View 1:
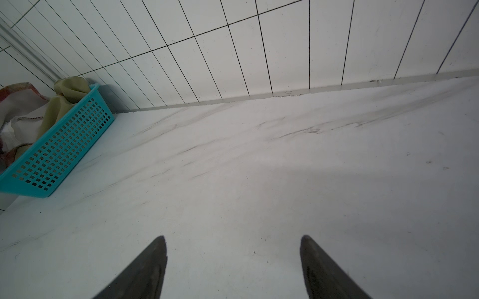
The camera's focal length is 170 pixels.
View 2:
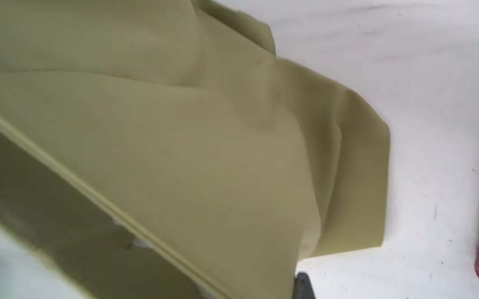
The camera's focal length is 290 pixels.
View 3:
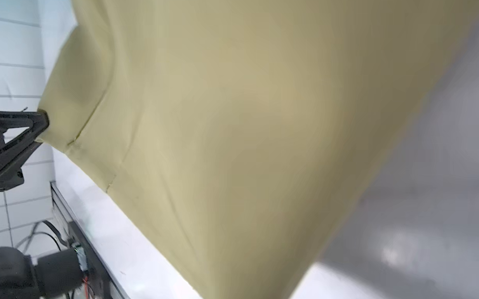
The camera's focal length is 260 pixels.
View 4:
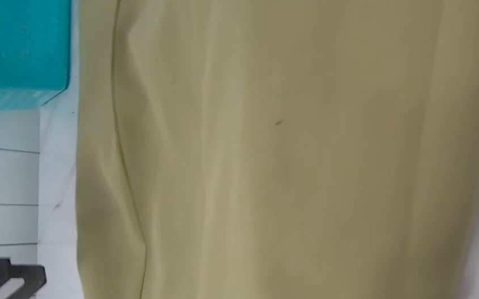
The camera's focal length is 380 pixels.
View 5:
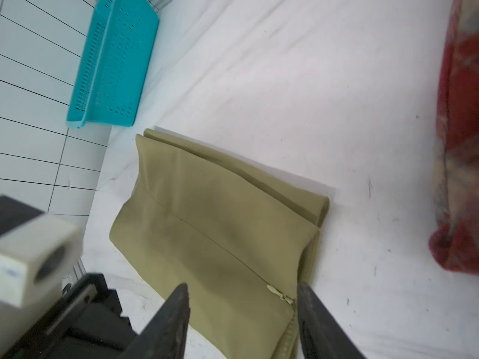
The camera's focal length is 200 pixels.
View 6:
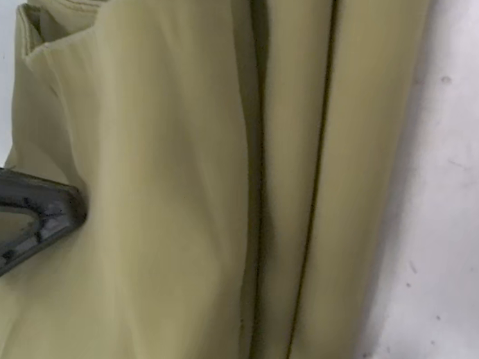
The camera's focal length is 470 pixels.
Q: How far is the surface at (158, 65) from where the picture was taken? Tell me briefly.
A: Maybe 0.111 m.
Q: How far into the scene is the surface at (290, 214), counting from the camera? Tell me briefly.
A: Roughly 0.113 m.
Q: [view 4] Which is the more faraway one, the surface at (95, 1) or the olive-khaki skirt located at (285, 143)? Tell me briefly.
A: The surface at (95, 1) is further away.
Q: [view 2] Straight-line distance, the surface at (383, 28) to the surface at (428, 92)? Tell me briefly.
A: That's roughly 0.096 m.
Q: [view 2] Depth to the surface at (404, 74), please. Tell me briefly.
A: Depth: 0.307 m.
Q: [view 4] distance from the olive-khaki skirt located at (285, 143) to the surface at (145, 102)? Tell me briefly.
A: Just about 0.164 m.
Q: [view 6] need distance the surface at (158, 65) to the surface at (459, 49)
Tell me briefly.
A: About 0.069 m, straight-line.
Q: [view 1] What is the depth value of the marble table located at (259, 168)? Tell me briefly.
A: Looks like 0.268 m.
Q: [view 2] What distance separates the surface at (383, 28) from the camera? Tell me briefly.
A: It's 0.327 m away.
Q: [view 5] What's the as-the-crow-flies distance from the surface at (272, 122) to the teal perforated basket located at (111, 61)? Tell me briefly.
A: Looks like 0.421 m.
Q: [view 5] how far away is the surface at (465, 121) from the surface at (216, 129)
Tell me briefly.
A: Just about 0.255 m.
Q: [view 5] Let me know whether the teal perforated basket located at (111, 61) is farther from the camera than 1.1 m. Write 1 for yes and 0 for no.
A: 0
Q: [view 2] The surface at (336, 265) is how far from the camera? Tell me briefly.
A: Approximately 0.301 m.
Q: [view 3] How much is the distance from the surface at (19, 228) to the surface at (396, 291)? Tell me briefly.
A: Best guess: 0.787 m.
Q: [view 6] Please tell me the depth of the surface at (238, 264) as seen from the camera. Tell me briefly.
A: Approximately 0.111 m.
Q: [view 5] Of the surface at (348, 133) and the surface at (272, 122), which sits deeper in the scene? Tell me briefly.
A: The surface at (272, 122) sits farther back.
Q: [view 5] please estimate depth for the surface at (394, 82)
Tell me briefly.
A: It's 0.164 m away.
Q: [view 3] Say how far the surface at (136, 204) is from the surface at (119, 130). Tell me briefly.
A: I get 0.059 m.
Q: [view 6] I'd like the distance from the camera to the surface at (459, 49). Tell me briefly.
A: Maybe 0.101 m.
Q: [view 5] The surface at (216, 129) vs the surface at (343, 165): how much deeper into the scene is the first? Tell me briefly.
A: Roughly 0.124 m farther from the camera.
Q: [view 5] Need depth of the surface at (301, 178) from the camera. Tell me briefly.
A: About 0.203 m from the camera.
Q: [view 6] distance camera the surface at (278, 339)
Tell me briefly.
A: I'd say 0.119 m.
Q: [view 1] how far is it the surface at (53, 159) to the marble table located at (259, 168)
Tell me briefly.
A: That's roughly 0.524 m.
